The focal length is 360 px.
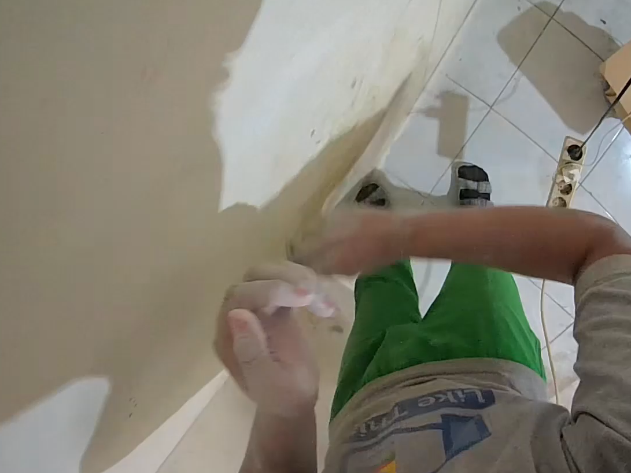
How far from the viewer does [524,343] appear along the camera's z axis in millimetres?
456

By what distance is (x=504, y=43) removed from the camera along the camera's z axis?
2.795 feet

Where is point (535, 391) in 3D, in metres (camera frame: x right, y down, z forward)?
(0.300, 0.205, 0.382)

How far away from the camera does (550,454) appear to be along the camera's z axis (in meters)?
0.155

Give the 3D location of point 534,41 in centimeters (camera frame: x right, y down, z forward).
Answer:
(63.7, -60.8, 79.7)

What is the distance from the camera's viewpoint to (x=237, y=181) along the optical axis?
0.922ft

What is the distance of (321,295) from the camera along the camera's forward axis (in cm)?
22.9

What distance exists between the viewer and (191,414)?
2.608 ft

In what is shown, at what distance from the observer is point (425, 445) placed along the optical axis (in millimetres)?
262

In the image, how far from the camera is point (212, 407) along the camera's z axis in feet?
2.719

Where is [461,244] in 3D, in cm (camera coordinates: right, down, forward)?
(15.3, 0.6, 35.3)

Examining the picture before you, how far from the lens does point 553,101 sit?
82.8 centimetres
